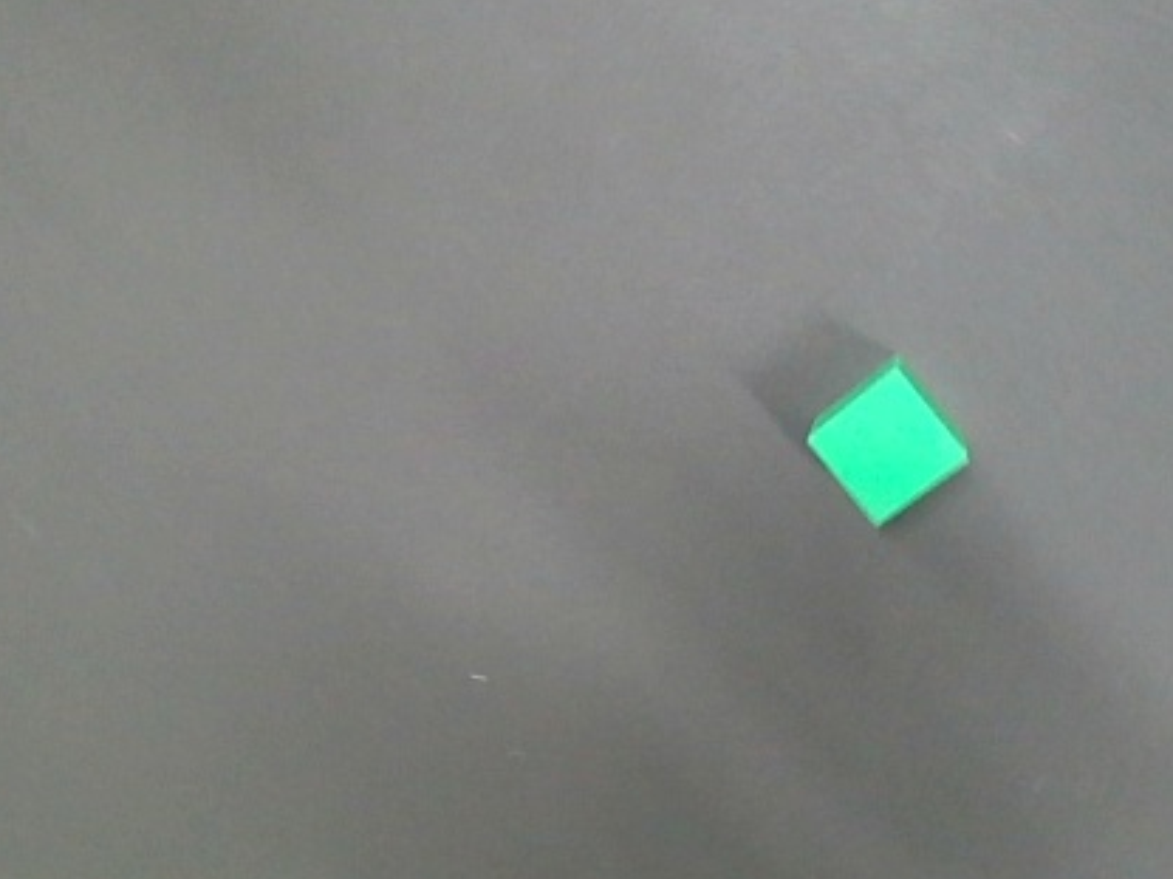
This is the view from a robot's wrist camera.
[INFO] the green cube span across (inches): 1.4
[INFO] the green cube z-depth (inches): 13.2
